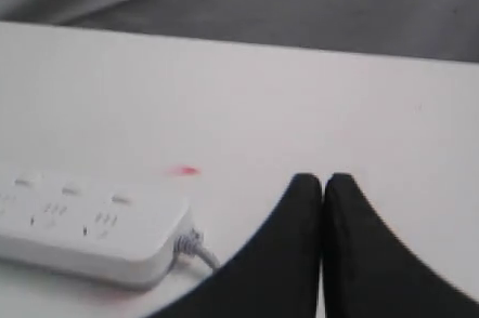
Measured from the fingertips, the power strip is three hundred fourteen millimetres away.
